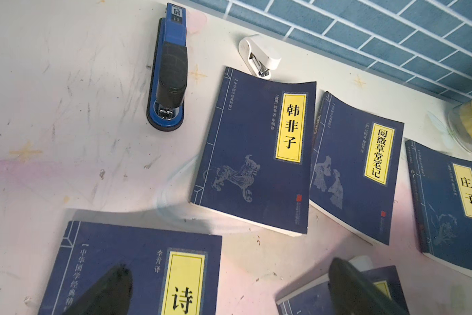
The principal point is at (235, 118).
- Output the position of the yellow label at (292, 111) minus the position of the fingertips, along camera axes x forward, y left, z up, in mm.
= (205, -82, 79)
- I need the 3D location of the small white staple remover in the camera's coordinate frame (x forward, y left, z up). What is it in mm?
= (315, -43, 101)
